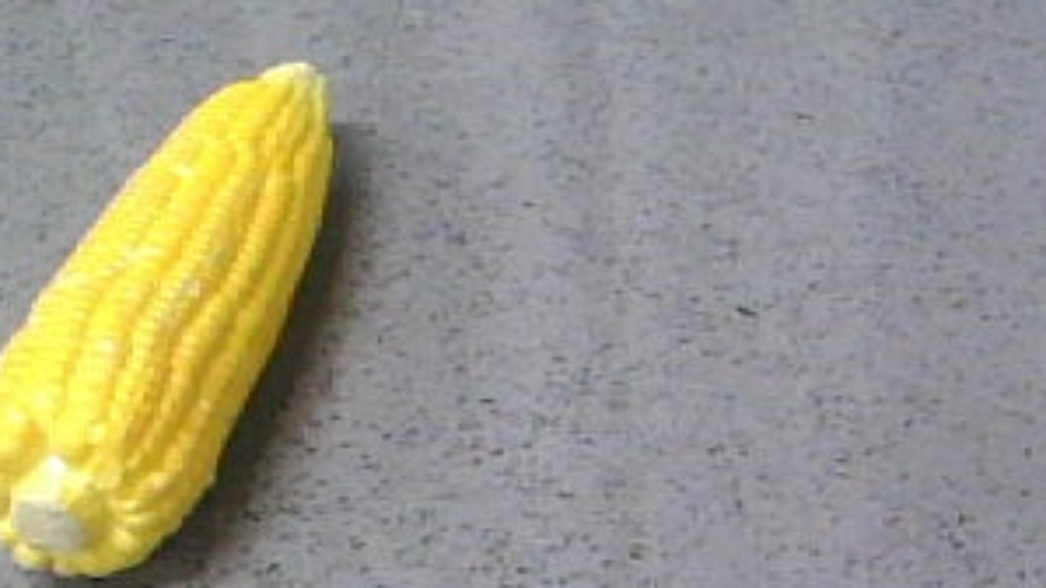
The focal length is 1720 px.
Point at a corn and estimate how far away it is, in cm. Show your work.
Position in the image: (99, 414)
Endpoints: (74, 252), (256, 377)
Size in pixels = √((256 - 74)² + (377 - 252)²) = 221 px
Real size ≈ 4.8 cm
Distance = focal length × real size / size in pixels = 1720 × 4.8 / 221 = 37.4 cm
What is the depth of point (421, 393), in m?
0.42
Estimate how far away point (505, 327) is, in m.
0.44
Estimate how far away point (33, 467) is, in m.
0.35
